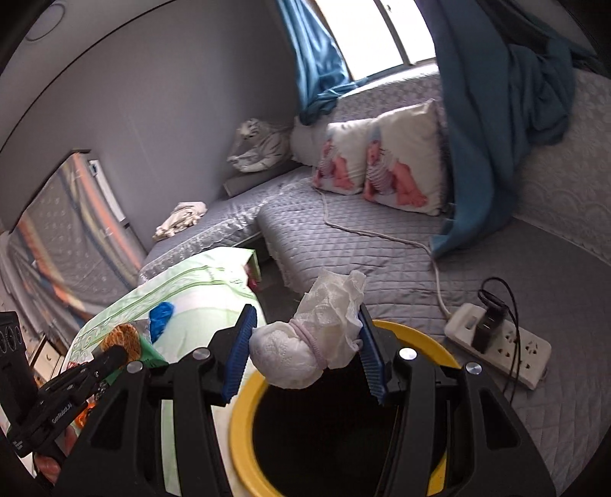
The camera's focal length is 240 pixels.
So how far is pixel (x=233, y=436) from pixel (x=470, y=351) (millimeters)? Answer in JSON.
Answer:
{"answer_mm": 345}
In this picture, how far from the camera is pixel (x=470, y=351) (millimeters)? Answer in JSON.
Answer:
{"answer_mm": 265}
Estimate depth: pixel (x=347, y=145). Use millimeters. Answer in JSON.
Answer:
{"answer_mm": 1020}
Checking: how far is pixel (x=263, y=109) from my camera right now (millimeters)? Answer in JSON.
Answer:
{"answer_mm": 2047}
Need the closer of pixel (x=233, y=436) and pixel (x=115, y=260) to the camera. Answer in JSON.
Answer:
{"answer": "pixel (x=233, y=436)"}
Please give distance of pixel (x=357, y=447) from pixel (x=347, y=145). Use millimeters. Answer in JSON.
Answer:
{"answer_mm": 1103}
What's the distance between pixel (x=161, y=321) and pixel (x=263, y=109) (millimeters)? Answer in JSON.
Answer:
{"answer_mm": 2270}
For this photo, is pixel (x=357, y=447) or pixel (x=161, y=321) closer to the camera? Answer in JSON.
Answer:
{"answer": "pixel (x=357, y=447)"}
